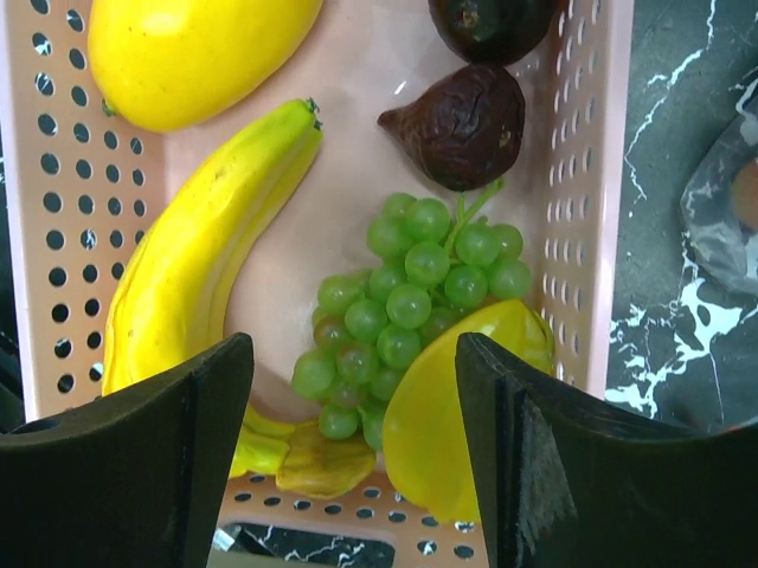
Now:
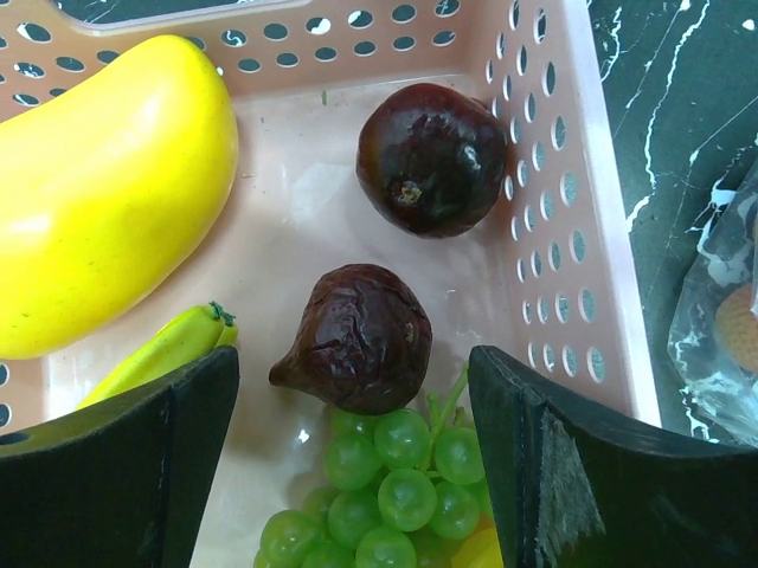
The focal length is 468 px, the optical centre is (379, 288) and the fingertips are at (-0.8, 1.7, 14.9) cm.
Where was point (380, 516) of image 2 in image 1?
[406, 277]
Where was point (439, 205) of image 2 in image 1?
[494, 31]
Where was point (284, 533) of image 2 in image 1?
[336, 287]
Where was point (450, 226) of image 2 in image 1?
[502, 56]
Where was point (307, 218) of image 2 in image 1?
[381, 43]
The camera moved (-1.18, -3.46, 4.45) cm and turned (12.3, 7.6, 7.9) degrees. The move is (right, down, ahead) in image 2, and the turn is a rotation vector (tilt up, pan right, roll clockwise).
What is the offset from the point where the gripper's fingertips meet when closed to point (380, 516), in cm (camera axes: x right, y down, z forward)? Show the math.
In image 1: (406, 277)
Lens distortion: small
Corrected for the turn = (406, 277) rotated by (-12.3, -7.6, -7.9) degrees = (349, 379)
Parallax in y = 379 - 516 = -137 px
Pixels from centre = 379 - 288 = 91 px
Depth = (focal length * move down - pixels from centre * move ahead) / parallax = (468 * (-3.46) - 91 * 4.45) / (-137) = (-1619.28 - 404.95) / (-137) = -2024.23 / (-137) = 14.8 cm
Right of the camera = (x - centre x) * depth / focal length = (380 - 379) * 14.8 / 468 = 0.0 cm
Down from the camera = (y - centre y) * depth / focal length = (516 - 288) * 14.8 / 468 = 7.2 cm
From the fingertips = (right, down, depth) - fingertips = (0.0, 7.2, 14.8) - (-0.8, 1.7, 14.9) = (0.8, 5.5, -0.1) cm
Between the fingers? no
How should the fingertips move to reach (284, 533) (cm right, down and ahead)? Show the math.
In image 1: (336, 287)
Lens distortion: small
Corrected for the turn = (336, 287) rotated by (-12.3, -7.6, -7.9) degrees = (278, 401)
Parallax in y = 401 - 533 = -132 px
Pixels from centre = 401 - 288 = 113 px
Depth = (focal length * move down - pixels from centre * move ahead) / parallax = (468 * (-3.46) - 113 * 4.45) / (-132) = (-1619.28 - 502.85) / (-132) = -2122.13 / (-132) = 16.1 cm
Right of the camera = (x - centre x) * depth / focal length = (284 - 379) * 16.1 / 468 = -3.3 cm
Down from the camera = (y - centre y) * depth / focal length = (533 - 288) * 16.1 / 468 = 8.4 cm
From the fingertips = (right, down, depth) - fingertips = (-3.3, 8.4, 16.1) - (-0.8, 1.7, 14.9) = (-2.5, 6.7, 1.2) cm
Between the fingers? no
